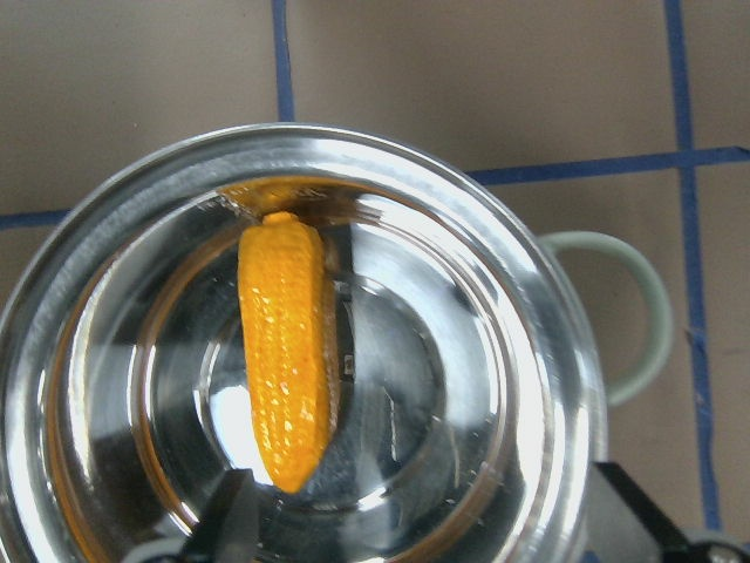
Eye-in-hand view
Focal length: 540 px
Input: How long do you think the corn near column 279, row 264 is?
Output: 13.4 cm.
Input: I'm about to grab the corn near column 279, row 264. How wide is it?
Output: 3.7 cm.
Input: What distance separates the corn near column 279, row 264 from the camera?
Output: 25.0 cm.
